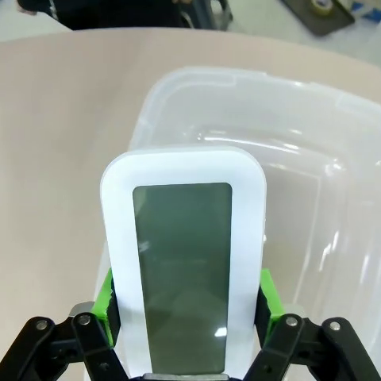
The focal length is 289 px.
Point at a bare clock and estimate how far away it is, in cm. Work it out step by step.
Location: (182, 270)
Edges: (111, 261), (260, 261)
Span in the image = 260 − 111 = 149 px
Physical span ≈ 6.2 cm
Depth = focal length × physical span ÷ span in the image = 289 × 6.2 ÷ 149 = 12.0 cm
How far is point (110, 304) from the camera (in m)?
0.114
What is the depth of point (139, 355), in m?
0.128
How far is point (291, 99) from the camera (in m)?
0.209
